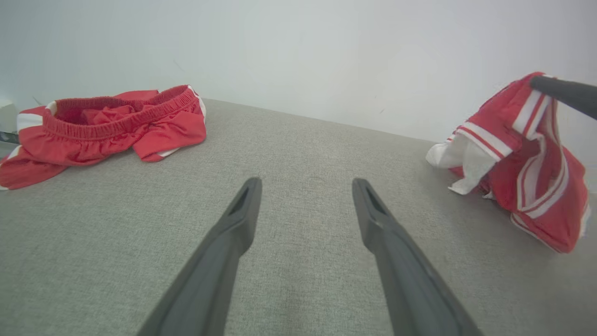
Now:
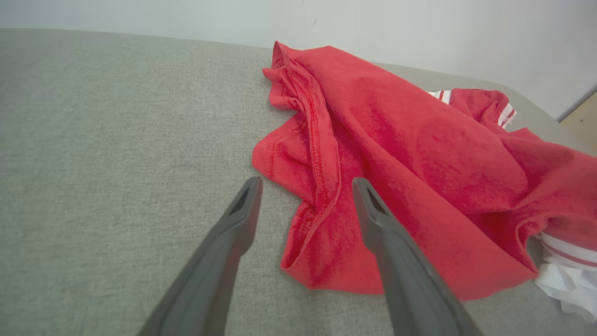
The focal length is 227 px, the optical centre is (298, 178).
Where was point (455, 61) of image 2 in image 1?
hidden
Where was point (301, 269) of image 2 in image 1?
hidden
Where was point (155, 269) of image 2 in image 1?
[307, 218]
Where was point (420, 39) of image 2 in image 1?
hidden
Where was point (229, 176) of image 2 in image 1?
[340, 187]
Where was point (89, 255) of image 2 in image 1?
[277, 206]
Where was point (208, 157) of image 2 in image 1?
[327, 176]
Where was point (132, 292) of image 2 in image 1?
[297, 225]
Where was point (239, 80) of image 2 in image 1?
[339, 141]
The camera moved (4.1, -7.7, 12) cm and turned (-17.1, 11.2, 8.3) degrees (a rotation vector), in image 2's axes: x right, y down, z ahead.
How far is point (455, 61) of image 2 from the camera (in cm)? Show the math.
In image 1: hidden, so can't triangulate
Depth ≈ 63.2 cm
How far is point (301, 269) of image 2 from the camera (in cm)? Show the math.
In image 1: hidden, so can't triangulate
Depth ≈ 13.4 cm
